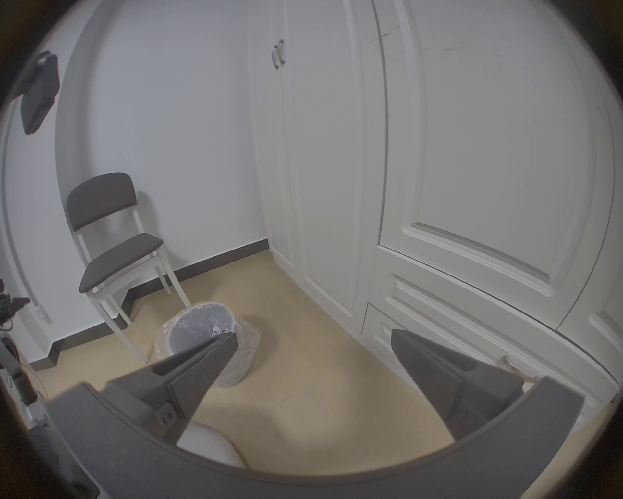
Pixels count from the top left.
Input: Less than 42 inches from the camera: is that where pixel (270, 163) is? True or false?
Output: true
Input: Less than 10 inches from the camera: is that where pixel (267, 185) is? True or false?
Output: false
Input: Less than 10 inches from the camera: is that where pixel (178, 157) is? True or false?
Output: false
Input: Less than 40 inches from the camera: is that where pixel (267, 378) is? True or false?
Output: true
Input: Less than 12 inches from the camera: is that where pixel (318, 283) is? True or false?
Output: false
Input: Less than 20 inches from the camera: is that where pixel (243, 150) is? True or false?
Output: false
